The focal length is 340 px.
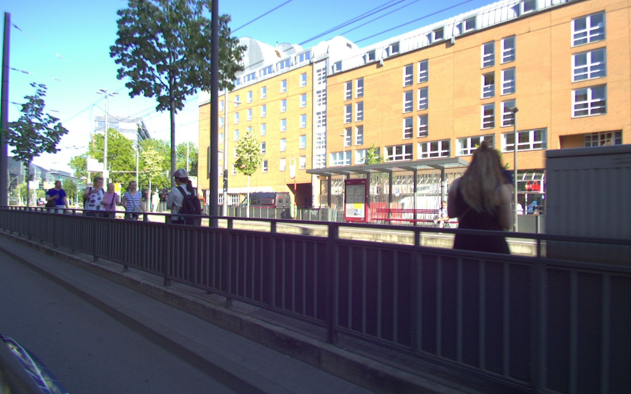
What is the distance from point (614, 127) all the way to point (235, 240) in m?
28.9

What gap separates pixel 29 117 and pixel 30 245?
287 inches

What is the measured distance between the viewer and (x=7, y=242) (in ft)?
35.9

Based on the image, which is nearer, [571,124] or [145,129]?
[145,129]

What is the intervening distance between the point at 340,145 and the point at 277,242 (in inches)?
1212

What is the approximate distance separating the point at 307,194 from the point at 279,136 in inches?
369

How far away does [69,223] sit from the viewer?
7534 mm

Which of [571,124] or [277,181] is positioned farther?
[277,181]

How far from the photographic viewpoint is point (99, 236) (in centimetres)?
623

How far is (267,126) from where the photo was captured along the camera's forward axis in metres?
51.3

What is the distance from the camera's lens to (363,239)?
13.0 m

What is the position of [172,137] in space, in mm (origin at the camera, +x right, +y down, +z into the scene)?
(-2464, -998, 5873)

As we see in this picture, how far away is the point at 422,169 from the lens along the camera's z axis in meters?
15.0

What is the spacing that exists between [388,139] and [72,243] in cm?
3429

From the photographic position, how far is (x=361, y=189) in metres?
16.8

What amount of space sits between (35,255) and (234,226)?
33.9 ft

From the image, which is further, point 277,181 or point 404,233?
point 277,181

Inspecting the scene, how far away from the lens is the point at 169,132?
5.87 meters

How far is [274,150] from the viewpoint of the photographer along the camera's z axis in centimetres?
5021

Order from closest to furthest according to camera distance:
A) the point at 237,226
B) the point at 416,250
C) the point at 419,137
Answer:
the point at 416,250, the point at 237,226, the point at 419,137

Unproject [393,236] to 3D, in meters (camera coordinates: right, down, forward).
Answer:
(2.77, 1.35, 12.24)

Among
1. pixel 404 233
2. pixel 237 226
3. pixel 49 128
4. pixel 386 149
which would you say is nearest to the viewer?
pixel 404 233

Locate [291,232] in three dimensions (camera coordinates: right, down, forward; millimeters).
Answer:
(-1085, 1549, 15512)
